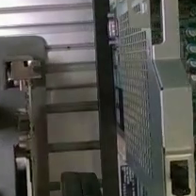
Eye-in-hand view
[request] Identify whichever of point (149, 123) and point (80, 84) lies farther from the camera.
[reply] Point (80, 84).
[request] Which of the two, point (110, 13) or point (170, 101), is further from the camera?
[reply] Point (110, 13).
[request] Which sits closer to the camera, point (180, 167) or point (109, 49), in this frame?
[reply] Point (180, 167).
